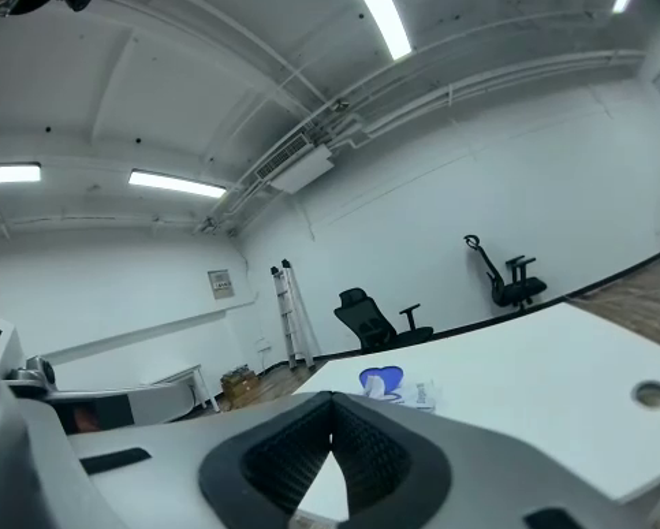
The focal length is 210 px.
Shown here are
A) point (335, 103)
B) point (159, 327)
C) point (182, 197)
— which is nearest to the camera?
point (335, 103)

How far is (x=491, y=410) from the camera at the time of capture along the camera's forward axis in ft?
0.74

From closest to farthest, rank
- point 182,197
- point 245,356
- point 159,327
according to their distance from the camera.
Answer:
point 159,327, point 182,197, point 245,356

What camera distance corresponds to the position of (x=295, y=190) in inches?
129.76

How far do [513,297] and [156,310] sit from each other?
453.5 centimetres

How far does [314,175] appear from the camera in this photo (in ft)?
10.09

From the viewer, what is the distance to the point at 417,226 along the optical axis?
2597 mm

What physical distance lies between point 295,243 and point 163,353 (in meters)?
2.75

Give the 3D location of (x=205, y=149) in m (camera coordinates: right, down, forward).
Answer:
(-1.667, -1.606, 2.463)

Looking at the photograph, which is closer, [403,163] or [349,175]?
[403,163]

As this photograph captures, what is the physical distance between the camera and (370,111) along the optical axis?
248.8 centimetres

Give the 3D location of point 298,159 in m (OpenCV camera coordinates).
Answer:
(-0.416, -1.418, 2.679)

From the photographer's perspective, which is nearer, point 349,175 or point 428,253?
point 428,253

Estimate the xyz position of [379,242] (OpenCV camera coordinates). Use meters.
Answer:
(0.682, -0.312, 2.862)

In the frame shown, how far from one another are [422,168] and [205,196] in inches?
131.50

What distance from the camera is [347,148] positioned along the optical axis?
10.050 feet

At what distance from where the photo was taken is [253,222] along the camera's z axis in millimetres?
4118

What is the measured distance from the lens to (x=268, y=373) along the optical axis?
139.28 inches

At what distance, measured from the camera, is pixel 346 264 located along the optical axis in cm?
311.8

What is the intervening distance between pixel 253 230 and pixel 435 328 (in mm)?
3713

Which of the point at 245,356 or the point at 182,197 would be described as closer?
the point at 182,197

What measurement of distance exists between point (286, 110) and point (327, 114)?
0.55m

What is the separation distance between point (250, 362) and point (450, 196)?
4.20 m
